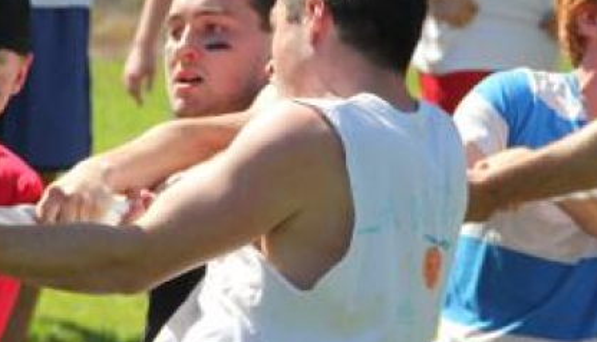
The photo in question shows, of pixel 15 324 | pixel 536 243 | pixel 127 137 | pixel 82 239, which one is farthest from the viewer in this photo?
pixel 127 137

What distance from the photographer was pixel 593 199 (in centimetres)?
990

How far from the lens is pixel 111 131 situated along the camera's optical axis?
94.1 ft

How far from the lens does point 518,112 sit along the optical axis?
10.2m

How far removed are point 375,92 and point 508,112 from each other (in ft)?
5.69

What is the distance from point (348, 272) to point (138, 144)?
61.5 inches

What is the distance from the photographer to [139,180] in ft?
31.7

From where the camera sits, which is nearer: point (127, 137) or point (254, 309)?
point (254, 309)

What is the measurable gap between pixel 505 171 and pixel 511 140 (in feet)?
3.95

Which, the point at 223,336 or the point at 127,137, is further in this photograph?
the point at 127,137

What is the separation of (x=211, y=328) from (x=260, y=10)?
7.14ft

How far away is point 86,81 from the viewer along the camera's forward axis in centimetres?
1647

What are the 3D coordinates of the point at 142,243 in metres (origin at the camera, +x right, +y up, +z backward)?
(-0.24, -0.11, -7.95)

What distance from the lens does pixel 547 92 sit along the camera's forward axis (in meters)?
10.3

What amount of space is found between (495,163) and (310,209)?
0.95 meters

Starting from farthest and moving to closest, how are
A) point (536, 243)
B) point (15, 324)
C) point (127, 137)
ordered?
point (127, 137) > point (15, 324) > point (536, 243)

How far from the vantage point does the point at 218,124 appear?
9.84 meters

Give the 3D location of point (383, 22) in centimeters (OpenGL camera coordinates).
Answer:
(14, 24, -843)

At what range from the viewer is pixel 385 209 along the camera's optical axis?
824cm

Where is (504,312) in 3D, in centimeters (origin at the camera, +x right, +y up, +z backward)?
(41, -28, -1017)

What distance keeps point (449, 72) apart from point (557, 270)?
7.27 meters

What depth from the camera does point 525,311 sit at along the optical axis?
399 inches

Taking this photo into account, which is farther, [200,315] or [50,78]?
[50,78]
